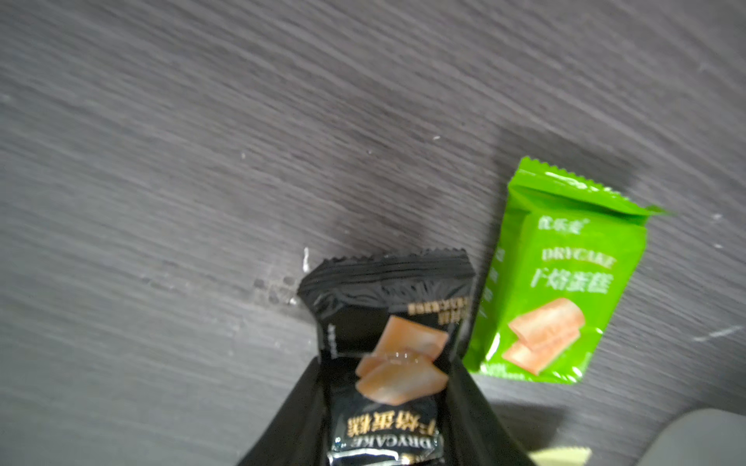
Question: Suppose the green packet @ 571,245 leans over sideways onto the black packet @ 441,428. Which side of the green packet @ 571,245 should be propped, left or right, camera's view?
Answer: left

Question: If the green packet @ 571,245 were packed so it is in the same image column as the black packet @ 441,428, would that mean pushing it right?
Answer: no

